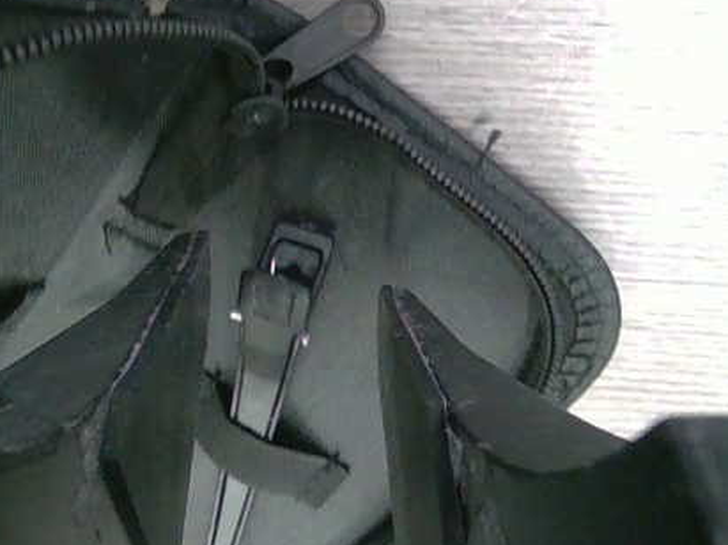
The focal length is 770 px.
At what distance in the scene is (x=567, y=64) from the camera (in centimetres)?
14.6

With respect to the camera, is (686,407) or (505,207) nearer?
(505,207)

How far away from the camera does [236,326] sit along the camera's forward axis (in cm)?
17.0

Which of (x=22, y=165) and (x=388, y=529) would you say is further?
(x=388, y=529)

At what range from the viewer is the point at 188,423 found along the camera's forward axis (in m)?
0.105

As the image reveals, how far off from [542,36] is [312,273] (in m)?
0.065

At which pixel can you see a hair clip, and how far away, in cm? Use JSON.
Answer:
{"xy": [264, 356], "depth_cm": 16.8}

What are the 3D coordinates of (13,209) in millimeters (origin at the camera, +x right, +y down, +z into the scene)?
(-62, -11, 132)

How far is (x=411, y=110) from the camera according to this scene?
0.146 metres

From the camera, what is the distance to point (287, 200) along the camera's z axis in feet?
0.513

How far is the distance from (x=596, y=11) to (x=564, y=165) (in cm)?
3.1

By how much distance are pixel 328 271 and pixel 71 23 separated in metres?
0.081

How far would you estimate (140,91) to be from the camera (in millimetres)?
134

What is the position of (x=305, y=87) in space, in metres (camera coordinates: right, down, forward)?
(-0.011, -0.035, 0.142)

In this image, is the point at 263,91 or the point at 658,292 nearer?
the point at 263,91

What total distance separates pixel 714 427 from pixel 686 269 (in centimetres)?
14.1

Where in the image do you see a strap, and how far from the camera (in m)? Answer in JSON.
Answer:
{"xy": [270, 459], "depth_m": 0.184}

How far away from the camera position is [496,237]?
0.514ft

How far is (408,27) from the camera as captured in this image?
0.143 metres
